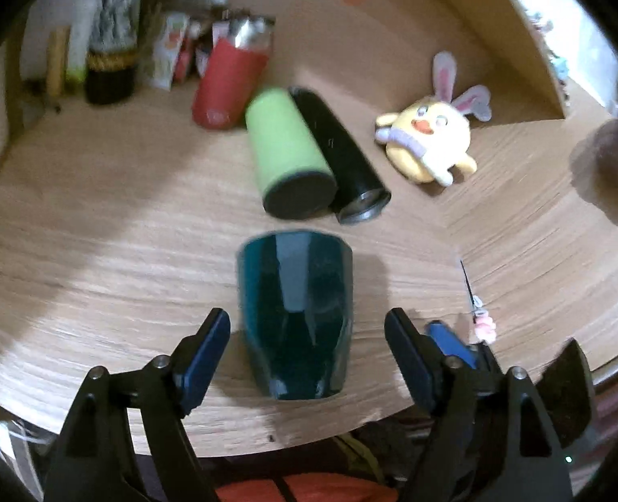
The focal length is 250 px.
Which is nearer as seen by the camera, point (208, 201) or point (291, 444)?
point (291, 444)

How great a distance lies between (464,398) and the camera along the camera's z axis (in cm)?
5.3

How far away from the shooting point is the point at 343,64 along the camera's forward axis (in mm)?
357

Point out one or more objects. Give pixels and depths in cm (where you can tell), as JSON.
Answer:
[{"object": "lime green tumbler", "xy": [288, 147], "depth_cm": 19.4}, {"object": "yellow plush chick", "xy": [429, 139], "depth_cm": 36.7}, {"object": "dark teal cup", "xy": [296, 317]}, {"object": "black flask", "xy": [345, 147], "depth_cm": 25.0}, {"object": "wooden table", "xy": [105, 268], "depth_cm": 12.5}, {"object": "pen", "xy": [476, 304], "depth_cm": 35.5}]

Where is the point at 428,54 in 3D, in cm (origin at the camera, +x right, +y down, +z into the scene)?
(23.6, -38.5, 32.6)

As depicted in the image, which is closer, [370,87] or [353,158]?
[353,158]

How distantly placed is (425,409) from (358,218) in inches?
9.46

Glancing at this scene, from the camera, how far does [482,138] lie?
376 millimetres

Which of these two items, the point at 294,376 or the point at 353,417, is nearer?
the point at 294,376

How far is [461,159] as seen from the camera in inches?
14.61

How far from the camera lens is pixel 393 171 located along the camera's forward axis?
0.445 m

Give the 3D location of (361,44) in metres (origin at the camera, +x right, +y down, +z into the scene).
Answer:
(0.095, -0.369, 0.319)

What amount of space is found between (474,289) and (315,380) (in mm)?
401

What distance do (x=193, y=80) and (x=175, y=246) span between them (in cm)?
29.5

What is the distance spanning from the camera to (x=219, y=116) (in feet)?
0.744

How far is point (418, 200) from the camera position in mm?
439

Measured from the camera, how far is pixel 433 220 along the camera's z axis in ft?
1.408

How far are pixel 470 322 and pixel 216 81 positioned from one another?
0.476m
